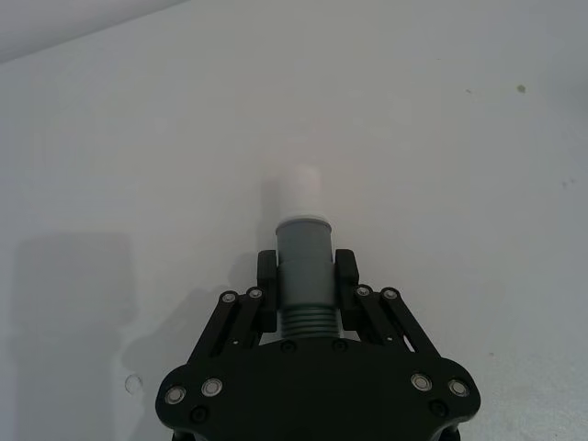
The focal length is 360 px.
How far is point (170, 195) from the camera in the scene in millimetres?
207

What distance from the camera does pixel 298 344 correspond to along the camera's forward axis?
113 millimetres

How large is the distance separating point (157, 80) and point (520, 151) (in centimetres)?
22.9

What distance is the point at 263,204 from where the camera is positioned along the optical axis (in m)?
0.203

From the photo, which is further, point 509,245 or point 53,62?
point 53,62

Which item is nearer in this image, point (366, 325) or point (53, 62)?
point (366, 325)

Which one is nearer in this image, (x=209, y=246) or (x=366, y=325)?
(x=366, y=325)

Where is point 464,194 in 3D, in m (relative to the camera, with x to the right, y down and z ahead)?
(0.093, -0.015, 0.195)

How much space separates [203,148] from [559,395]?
0.217 meters

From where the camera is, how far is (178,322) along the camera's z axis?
18.2 cm

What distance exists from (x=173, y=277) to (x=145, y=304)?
0.75 inches

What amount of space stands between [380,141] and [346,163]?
0.082 ft

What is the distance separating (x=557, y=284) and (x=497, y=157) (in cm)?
7.4

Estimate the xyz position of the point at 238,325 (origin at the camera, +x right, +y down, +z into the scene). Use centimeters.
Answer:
(-2.0, 3.9, 13.4)

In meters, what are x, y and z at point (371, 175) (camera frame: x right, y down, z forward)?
(0.044, -0.026, 0.202)

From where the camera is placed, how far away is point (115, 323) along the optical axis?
182 millimetres

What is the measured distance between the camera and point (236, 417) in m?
0.091

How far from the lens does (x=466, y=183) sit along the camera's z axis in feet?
0.646

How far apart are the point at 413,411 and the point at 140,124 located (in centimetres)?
21.6

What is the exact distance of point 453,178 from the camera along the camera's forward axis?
0.651ft

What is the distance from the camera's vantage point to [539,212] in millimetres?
189
